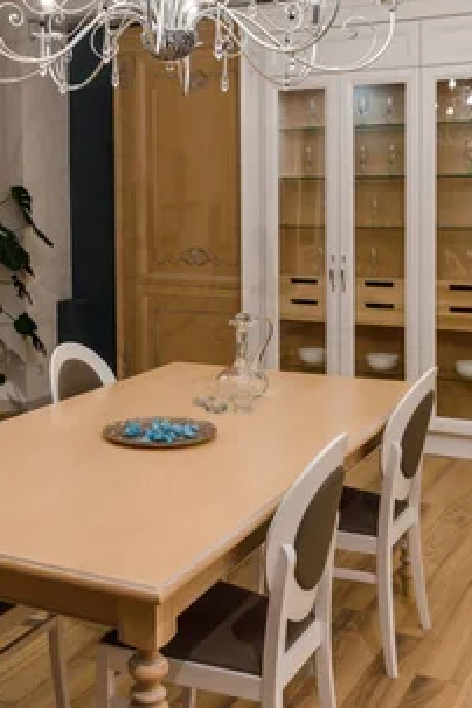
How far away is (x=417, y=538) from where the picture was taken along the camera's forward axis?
130 inches

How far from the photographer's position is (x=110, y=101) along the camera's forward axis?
6.05 m

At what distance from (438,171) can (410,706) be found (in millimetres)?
2971

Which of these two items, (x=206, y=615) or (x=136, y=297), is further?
(x=136, y=297)

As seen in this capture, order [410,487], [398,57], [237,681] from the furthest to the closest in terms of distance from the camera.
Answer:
[398,57]
[410,487]
[237,681]

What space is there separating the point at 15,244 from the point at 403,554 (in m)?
3.15

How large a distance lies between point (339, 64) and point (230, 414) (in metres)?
2.77

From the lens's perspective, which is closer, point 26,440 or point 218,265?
point 26,440

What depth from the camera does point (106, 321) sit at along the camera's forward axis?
20.9ft

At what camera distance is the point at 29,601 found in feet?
6.29

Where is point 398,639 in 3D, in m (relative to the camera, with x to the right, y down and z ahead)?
(0.50, 0.88, 3.28)

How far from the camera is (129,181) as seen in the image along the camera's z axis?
579 centimetres

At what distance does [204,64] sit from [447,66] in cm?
135

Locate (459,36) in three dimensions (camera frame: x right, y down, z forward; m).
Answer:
(1.08, -1.55, 4.93)

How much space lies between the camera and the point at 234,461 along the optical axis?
8.35ft

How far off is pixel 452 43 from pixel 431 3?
22cm

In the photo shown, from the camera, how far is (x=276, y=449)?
105 inches

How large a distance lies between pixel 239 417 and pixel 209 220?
279 cm

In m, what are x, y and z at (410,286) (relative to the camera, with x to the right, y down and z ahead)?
(0.88, -0.35, 5.21)

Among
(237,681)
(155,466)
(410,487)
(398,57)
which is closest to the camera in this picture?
(237,681)

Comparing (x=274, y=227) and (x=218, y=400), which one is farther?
(x=274, y=227)

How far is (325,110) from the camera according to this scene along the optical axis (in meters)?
5.27

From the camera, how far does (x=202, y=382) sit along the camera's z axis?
360cm
